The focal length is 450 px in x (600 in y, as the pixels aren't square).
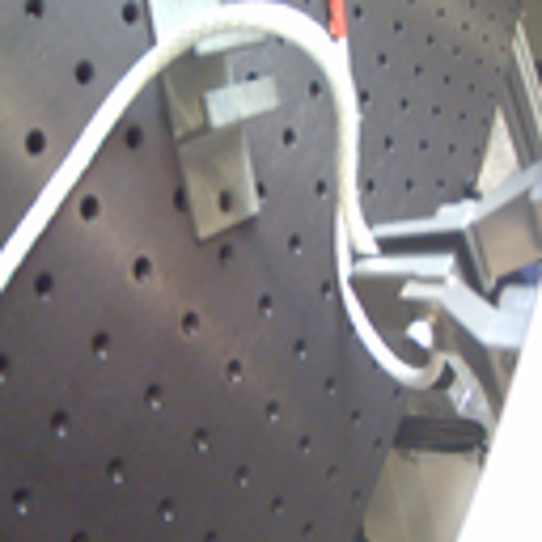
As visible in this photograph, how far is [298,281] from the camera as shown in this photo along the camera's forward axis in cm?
19.2

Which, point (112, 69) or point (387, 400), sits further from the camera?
point (387, 400)

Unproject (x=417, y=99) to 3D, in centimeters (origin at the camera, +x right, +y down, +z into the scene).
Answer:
(8.3, -7.7, 24.4)

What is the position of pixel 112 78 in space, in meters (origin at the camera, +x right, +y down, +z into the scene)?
(-0.056, -0.050, 0.140)

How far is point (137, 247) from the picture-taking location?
0.486 feet

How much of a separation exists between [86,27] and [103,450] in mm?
109

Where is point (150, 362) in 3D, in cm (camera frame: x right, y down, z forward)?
(-4.4, 2.3, 15.2)

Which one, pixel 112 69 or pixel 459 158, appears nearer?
pixel 112 69

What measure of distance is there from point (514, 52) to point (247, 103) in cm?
36.5

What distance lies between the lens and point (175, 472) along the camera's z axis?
15.8cm

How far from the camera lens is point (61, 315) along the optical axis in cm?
13.2

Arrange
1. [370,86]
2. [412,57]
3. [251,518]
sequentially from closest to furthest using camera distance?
[251,518] → [370,86] → [412,57]

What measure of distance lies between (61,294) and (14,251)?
0.019 metres

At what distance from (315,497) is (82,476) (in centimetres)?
11.1

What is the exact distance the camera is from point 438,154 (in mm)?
259

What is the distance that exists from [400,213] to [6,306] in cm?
19.2

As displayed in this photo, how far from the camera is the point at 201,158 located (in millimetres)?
158

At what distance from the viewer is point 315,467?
0.202m

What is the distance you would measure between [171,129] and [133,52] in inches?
0.99

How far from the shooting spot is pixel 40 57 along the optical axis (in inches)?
4.89

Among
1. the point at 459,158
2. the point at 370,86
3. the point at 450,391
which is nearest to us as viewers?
the point at 370,86

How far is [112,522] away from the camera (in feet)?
0.469

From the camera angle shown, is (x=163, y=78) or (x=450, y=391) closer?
(x=163, y=78)
